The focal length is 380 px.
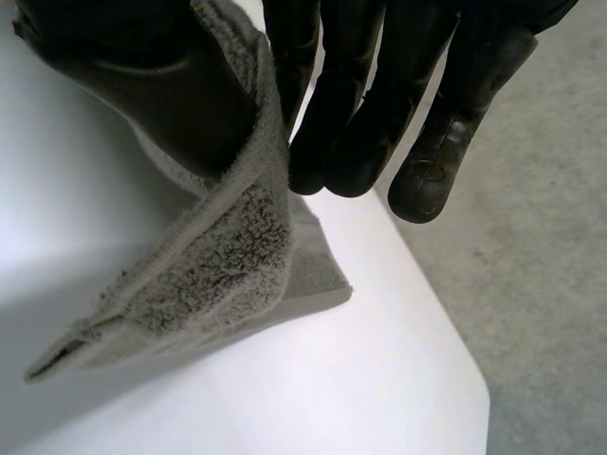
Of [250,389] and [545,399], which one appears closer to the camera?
[250,389]

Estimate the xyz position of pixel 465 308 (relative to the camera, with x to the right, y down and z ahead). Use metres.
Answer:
(0.310, 0.158, 0.698)

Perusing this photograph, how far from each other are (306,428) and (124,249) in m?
0.198

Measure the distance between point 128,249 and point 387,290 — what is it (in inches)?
15.51

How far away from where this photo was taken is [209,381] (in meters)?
0.253

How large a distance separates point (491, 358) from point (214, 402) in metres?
0.620

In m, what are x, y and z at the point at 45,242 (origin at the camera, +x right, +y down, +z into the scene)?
(-0.152, 0.011, 0.222)

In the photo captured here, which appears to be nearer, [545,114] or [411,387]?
[411,387]

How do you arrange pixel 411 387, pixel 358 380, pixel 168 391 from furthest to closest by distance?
1. pixel 411 387
2. pixel 358 380
3. pixel 168 391

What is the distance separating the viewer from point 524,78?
591 mm

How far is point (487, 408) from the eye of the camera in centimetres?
64.6

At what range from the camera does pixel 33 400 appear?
0.594 feet

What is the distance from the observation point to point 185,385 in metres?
0.239

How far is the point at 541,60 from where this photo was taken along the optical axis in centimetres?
57.7

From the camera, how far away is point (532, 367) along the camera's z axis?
2.162ft

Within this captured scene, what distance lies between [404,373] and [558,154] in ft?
1.397

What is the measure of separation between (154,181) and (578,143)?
2.025 feet

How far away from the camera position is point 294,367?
1.048 feet

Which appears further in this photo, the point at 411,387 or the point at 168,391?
the point at 411,387

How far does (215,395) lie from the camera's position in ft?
0.826

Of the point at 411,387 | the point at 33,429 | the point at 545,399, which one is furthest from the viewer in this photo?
the point at 545,399

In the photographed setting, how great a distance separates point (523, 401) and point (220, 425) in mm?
661

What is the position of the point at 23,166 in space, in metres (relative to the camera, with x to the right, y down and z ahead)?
(-0.176, -0.037, 0.235)
